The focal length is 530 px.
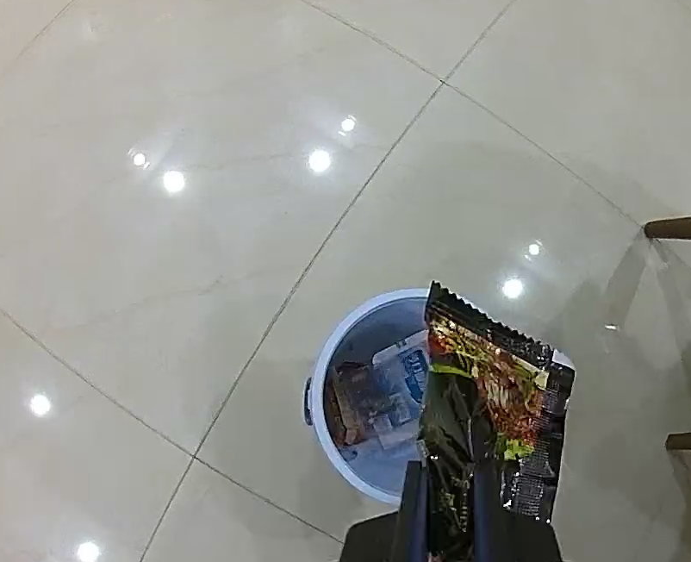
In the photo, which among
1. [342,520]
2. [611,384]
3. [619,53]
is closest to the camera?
[342,520]

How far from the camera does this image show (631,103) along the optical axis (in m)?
1.010

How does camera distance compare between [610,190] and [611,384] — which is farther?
[610,190]

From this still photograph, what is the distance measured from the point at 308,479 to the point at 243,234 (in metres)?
0.396

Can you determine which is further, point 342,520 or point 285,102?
point 285,102

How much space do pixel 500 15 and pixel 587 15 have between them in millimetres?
240

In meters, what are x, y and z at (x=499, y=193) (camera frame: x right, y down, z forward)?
(0.269, -0.160, 0.916)

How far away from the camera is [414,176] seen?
904mm

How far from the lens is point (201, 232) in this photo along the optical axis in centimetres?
84.3

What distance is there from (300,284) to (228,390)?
0.198 metres

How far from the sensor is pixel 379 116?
3.027ft

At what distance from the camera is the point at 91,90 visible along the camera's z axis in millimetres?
879

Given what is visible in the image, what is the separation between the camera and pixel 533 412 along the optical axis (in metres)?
0.141

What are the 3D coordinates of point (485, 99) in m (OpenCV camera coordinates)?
(0.254, -0.354, 0.958)

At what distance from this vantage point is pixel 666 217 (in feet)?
3.129

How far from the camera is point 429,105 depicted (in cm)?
94.1

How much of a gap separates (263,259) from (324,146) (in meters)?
0.220

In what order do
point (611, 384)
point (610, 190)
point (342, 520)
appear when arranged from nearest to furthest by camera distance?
point (342, 520), point (611, 384), point (610, 190)

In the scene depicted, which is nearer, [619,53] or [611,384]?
[611,384]

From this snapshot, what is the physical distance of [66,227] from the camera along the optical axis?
82.1 centimetres

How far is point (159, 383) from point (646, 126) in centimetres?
108.4

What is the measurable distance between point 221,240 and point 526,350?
2.448 feet

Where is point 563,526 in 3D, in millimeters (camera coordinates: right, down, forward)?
(368, 424, 794)
